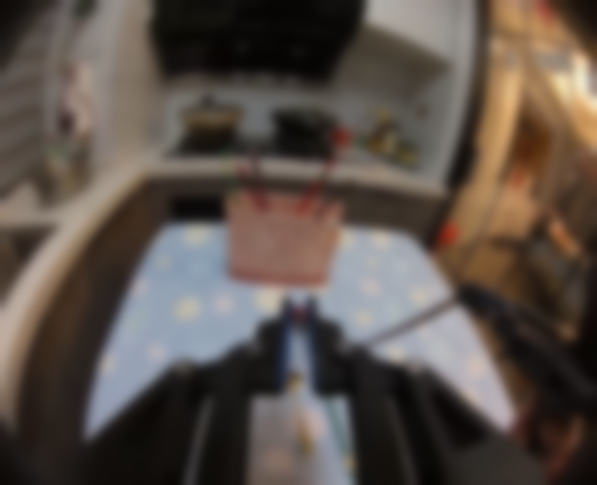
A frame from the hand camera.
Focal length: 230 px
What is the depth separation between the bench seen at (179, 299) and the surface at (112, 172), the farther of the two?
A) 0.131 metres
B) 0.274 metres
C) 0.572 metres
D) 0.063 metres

B

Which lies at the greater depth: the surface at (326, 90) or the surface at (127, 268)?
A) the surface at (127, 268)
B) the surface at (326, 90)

B

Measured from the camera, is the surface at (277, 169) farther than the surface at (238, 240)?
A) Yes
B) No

A

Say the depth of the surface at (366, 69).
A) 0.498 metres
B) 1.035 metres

B

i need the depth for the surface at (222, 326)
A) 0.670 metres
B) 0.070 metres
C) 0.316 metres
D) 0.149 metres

C

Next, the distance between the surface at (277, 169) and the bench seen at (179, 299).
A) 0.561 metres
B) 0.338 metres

A

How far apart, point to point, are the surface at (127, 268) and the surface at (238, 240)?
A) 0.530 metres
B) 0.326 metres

A

